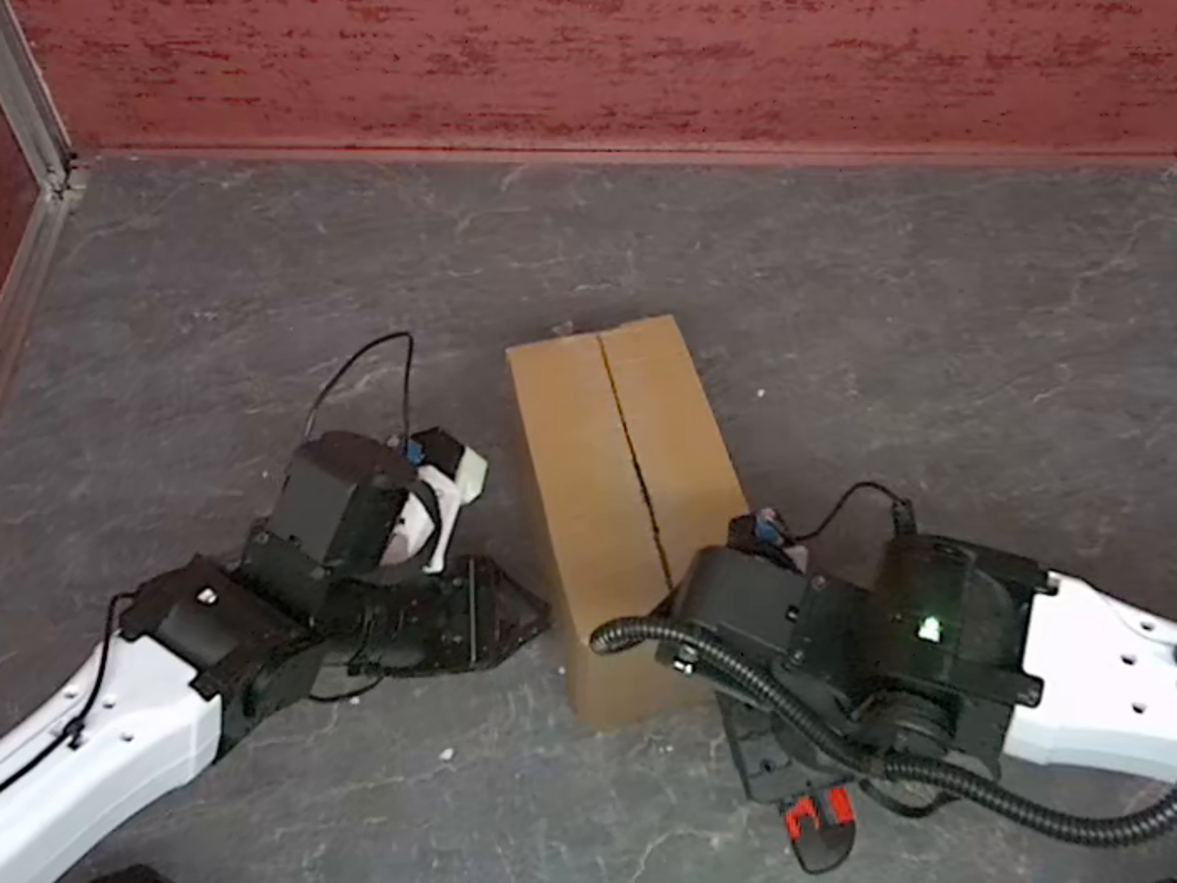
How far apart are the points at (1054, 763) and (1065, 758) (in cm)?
0.7
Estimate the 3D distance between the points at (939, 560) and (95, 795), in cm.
36.3
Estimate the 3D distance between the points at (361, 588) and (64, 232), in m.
0.69
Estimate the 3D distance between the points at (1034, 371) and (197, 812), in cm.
76.8
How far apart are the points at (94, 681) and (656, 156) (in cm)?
84.5
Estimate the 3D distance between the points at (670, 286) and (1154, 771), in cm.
70.4
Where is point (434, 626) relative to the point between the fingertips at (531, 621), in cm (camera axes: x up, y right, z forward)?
2.4, -5.3, -9.2
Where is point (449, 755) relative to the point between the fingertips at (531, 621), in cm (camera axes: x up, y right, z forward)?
-11.5, -6.1, 6.7
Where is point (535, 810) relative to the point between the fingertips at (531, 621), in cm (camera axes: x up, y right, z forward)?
-14.2, 0.1, 4.1
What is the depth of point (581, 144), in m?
1.26
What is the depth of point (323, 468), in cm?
62.7
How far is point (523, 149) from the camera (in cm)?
126.8
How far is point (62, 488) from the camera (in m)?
1.00
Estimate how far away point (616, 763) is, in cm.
85.8
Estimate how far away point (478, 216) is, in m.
1.19
